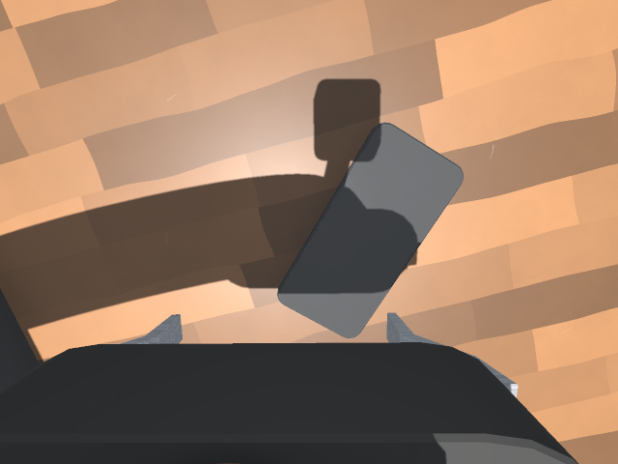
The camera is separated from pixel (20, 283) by 213 millimeters.
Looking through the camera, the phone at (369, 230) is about 193 millimeters away.
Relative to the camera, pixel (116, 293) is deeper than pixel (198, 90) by 29 millimeters.
